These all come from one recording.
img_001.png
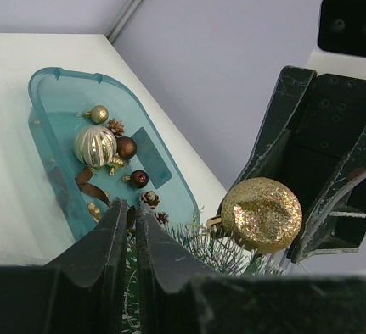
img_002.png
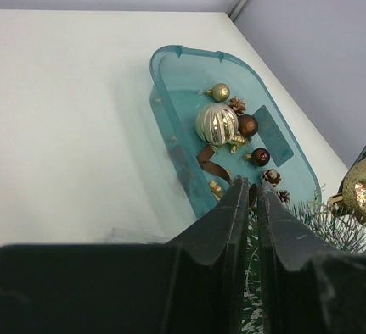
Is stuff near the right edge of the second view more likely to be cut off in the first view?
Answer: No
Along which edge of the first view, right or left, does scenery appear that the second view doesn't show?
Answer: Right
